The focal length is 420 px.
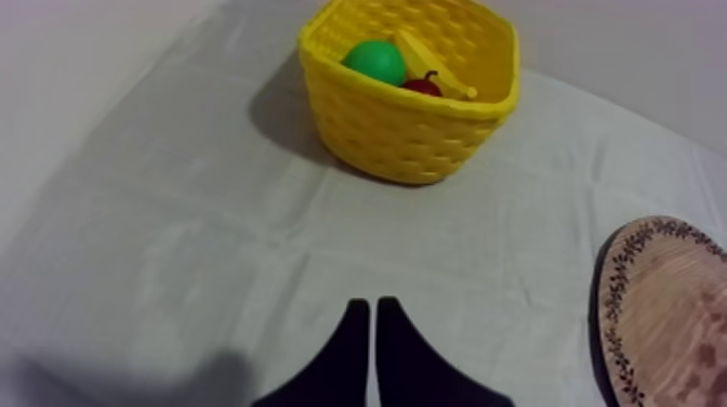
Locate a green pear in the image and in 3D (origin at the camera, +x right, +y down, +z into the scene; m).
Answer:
(375, 61), at (0.013, -0.146, 0.402)

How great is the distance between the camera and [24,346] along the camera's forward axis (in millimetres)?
241

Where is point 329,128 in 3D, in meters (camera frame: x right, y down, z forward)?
(-0.029, -0.069, 0.363)

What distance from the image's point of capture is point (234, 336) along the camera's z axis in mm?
279

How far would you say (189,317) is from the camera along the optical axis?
283 millimetres

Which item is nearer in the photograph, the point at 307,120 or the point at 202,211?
the point at 202,211

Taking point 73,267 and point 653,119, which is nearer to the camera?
point 73,267

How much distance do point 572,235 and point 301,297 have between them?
26.0 centimetres

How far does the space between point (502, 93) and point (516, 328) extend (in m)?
0.200

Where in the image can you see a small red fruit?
[423, 87]

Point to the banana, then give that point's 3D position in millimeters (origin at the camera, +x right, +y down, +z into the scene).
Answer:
(435,65), at (81, -159, 448)

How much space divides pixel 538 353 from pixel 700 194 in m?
0.382

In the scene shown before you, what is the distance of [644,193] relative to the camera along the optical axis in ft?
1.384

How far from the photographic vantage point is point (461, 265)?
33.8 cm

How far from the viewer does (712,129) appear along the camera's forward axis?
1.732ft

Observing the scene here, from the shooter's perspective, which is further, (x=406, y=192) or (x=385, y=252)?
(x=406, y=192)

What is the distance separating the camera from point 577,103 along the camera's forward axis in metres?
0.515

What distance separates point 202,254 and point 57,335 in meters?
0.143

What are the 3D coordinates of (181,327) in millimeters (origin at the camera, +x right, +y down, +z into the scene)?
(-133, 88, 277)

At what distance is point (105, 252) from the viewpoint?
0.305 meters
